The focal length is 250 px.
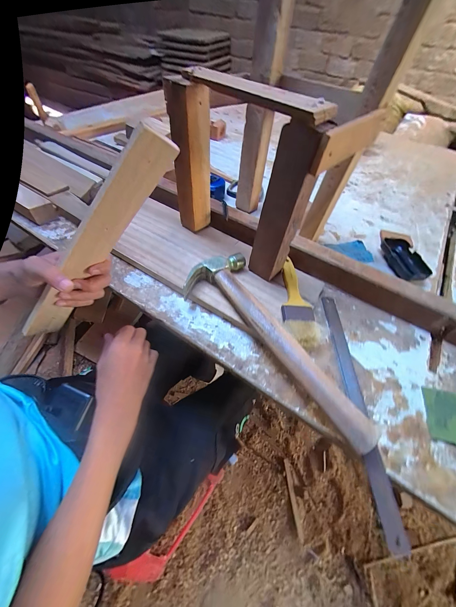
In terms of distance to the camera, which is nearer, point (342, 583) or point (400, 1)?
point (400, 1)

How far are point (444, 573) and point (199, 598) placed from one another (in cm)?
72.9

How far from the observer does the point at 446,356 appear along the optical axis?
363mm

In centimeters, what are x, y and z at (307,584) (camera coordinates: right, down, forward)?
(23.7, 83.5, 73.0)

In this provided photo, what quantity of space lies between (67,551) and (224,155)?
887 millimetres

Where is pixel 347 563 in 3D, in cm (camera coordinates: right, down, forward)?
(36.7, 80.2, 75.8)

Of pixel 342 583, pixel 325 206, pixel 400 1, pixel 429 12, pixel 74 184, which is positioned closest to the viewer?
pixel 400 1

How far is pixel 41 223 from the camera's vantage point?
49.6 cm

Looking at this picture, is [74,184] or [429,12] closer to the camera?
[74,184]

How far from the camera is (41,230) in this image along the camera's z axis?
0.489m

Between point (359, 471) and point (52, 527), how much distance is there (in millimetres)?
1012

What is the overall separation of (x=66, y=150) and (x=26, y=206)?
280 mm

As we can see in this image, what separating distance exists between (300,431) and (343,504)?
0.249m

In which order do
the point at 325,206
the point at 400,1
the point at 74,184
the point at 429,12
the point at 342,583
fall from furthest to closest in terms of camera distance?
1. the point at 429,12
2. the point at 342,583
3. the point at 74,184
4. the point at 325,206
5. the point at 400,1

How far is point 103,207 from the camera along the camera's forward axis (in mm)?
252

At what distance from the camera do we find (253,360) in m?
0.338

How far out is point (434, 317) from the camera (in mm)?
371

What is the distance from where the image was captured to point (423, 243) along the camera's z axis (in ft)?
1.766

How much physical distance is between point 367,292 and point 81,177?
2.073 ft

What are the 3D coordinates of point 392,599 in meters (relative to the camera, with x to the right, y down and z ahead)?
(0.472, 0.852, 0.706)

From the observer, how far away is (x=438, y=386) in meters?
0.334

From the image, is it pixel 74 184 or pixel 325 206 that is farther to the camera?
pixel 74 184

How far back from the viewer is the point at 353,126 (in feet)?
0.900
